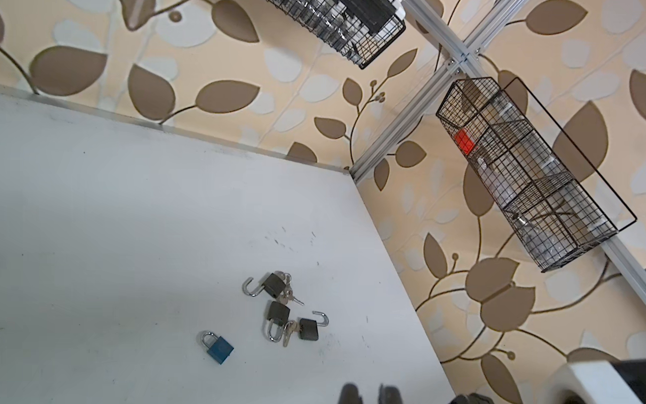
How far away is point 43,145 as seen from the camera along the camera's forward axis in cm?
50.4

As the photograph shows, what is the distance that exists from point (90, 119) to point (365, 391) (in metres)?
0.589

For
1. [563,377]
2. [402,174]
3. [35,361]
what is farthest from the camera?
[402,174]

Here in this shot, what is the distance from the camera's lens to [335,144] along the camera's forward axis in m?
0.895

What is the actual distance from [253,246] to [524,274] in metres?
0.552

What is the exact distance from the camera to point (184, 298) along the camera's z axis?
478mm

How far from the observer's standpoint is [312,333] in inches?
21.47

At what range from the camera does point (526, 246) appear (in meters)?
0.516

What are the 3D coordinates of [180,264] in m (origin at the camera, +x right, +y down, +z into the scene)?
(-0.197, 0.084, 0.504)

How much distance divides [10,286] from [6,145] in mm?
184

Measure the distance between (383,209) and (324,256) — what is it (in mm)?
319

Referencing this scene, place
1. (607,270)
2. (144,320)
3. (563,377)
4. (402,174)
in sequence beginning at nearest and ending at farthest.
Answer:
(563,377) → (144,320) → (607,270) → (402,174)

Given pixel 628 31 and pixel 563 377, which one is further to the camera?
pixel 628 31

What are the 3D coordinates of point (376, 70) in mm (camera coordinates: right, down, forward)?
(125, -276, 750)

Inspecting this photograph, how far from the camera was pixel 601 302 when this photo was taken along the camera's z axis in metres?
0.541

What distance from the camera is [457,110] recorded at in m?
0.732

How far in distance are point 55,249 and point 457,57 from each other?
2.593 ft

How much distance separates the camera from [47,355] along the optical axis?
14.54 inches

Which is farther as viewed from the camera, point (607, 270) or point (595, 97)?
point (595, 97)

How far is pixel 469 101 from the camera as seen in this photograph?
2.380ft

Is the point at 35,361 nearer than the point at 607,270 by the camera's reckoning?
Yes

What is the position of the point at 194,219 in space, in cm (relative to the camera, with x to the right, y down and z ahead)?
(-19.8, 2.7, 56.7)

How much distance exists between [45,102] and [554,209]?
85.8cm
